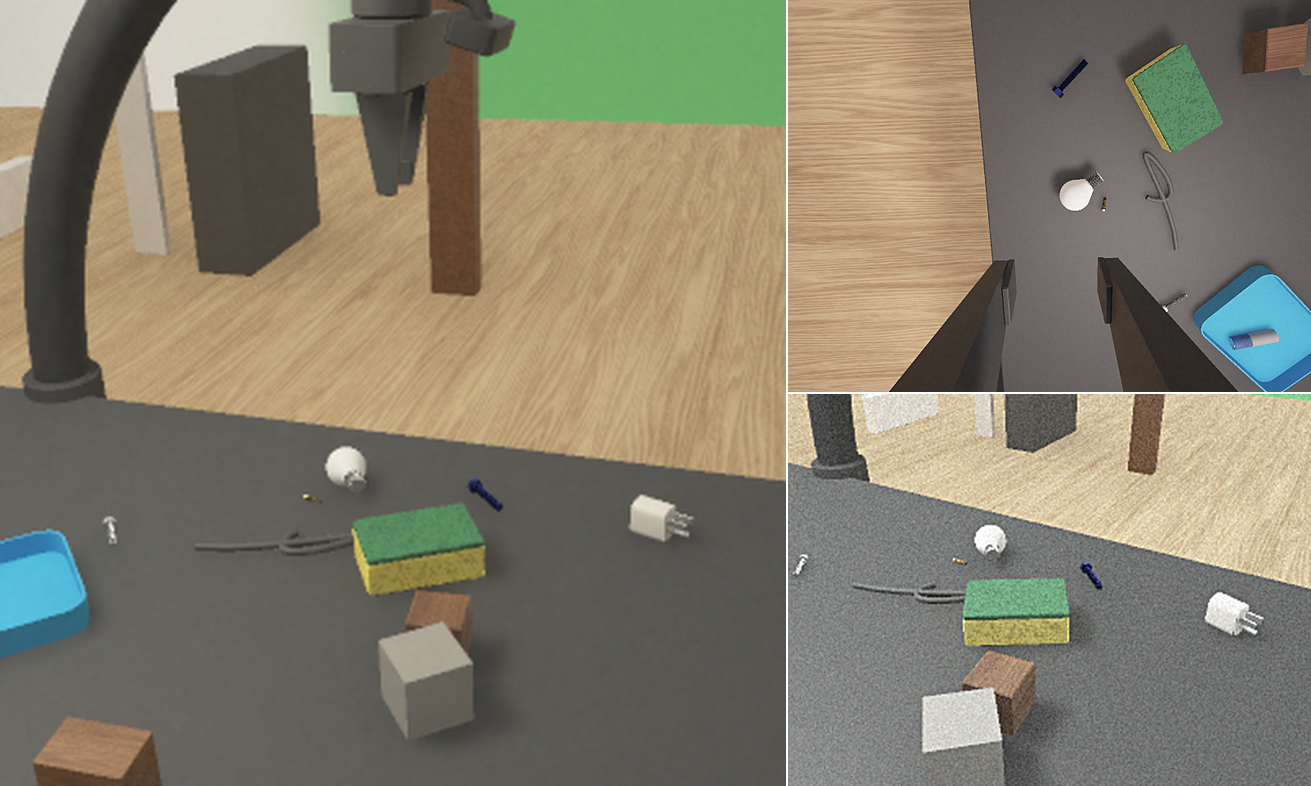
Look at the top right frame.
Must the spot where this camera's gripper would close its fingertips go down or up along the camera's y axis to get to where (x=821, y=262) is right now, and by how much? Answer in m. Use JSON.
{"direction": "down", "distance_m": 0.193}

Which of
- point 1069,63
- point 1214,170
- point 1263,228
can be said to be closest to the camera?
point 1069,63

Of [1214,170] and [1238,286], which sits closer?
[1214,170]

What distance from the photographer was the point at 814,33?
2.919ft

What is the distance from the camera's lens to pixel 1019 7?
0.352 meters

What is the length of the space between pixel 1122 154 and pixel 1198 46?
0.484 ft

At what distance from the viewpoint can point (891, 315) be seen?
1171 millimetres

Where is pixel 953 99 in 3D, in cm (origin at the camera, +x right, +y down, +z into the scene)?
(-28.3, -28.5, 95.4)

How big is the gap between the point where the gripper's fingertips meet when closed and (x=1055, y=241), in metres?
0.306

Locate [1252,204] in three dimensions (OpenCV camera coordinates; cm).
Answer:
(27.0, 1.1, 43.2)

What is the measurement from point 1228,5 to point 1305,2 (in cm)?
8.7

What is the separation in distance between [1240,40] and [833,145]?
1067 millimetres

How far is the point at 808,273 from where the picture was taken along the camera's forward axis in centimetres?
110.8

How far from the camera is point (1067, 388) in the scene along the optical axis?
516 mm

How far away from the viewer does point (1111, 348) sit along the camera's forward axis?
0.496 m

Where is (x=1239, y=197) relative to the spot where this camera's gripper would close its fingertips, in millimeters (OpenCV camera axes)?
(248, -30, 295)

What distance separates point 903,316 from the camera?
117.4cm

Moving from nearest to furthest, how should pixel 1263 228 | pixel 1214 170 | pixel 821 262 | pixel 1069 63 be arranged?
pixel 1069 63 → pixel 1214 170 → pixel 1263 228 → pixel 821 262

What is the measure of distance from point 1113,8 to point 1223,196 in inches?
10.66

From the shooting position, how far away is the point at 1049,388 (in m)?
0.515

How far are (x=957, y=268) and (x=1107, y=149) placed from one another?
87.5 centimetres

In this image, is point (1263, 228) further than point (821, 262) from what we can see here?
No

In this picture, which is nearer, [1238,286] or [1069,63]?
[1069,63]

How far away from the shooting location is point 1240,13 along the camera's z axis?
36.1 centimetres

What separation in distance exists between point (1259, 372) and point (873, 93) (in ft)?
3.642

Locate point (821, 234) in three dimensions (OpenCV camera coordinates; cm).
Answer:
(-74.9, 12.5, 106.7)
